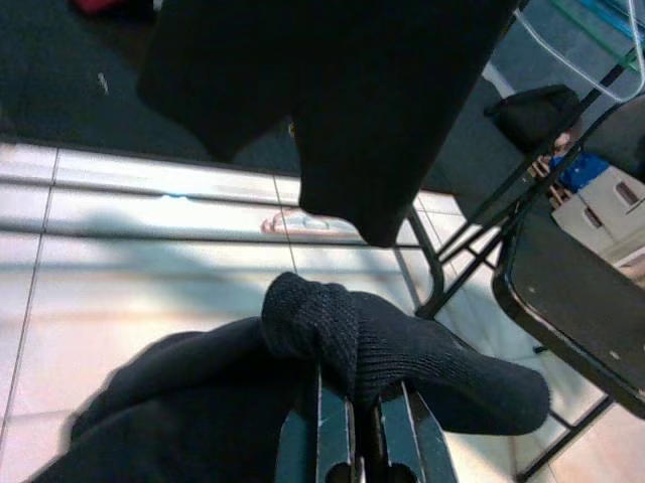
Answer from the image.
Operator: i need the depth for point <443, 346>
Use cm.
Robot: 9.3 cm or so.
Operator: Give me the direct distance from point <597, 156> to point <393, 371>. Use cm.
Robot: It comes to 92.8 cm.
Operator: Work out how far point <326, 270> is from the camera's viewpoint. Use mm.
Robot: About 1116 mm.
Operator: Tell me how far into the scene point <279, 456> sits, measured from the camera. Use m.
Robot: Close to 0.068 m.
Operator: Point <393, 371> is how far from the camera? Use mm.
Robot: Around 82 mm.
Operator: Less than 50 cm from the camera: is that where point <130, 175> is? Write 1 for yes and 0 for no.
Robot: 0
